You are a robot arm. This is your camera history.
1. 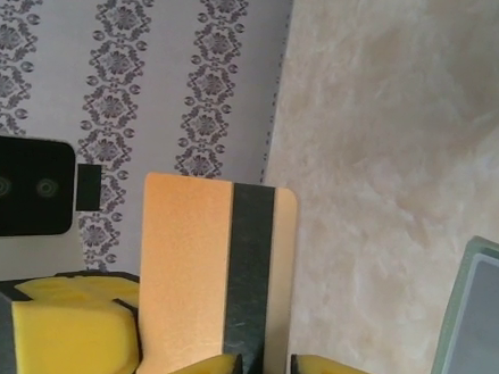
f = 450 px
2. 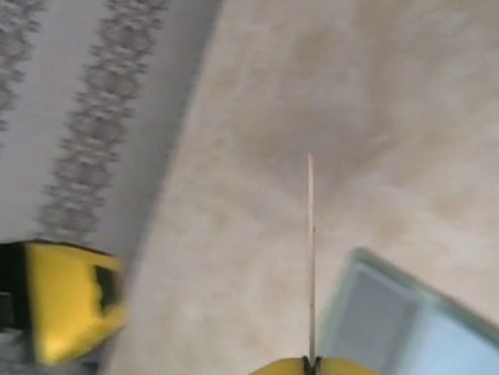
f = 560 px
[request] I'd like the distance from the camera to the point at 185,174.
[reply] Measured from the camera, the point at 185,174 is 62.4 cm away.
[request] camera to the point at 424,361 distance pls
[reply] The point at 424,361 appears at a camera distance of 28.0 cm.
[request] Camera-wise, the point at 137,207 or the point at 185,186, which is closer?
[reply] Between the point at 137,207 and the point at 185,186, the one more in the foreground is the point at 185,186.
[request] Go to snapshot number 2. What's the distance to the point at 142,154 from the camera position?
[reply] The distance from the camera to the point at 142,154 is 74.4 cm.
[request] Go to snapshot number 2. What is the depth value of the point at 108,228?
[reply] Looking through the camera, the point at 108,228 is about 74.4 cm away.
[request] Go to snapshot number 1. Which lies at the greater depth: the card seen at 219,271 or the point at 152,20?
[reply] Of the card seen at 219,271 and the point at 152,20, the camera is farther from the point at 152,20.
